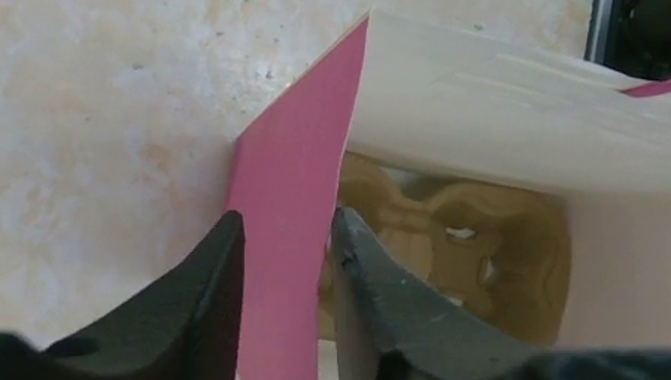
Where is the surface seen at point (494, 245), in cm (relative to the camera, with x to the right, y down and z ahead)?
(10.3, 3.5, 43.6)

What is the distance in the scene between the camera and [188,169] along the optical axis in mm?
398

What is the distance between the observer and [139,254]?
38.7cm

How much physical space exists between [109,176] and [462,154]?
8.23 inches

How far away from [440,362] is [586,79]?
5.52 inches

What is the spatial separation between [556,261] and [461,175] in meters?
0.080

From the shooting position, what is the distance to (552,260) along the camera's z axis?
1.351 feet

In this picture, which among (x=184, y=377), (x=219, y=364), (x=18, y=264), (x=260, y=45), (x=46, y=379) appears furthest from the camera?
(x=260, y=45)

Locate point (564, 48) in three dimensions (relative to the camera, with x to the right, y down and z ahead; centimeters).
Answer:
(16.5, -10.4, 47.4)

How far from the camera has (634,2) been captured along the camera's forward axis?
18.48 inches

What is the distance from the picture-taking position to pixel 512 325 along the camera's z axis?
427mm

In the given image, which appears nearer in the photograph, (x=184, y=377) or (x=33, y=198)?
(x=184, y=377)

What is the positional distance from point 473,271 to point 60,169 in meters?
0.270

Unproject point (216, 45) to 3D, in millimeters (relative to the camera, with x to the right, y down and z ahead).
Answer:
(-77, -93, 406)

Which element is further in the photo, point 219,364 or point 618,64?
point 618,64

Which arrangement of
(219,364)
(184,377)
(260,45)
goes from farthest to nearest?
(260,45), (219,364), (184,377)

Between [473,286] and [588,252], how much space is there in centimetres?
7.6

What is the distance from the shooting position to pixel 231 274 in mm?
115

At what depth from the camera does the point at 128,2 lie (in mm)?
392

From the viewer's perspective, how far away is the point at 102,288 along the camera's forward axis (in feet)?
1.248

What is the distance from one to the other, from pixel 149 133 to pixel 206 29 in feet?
0.252

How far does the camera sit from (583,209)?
39.9cm

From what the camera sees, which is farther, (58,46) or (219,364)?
(58,46)
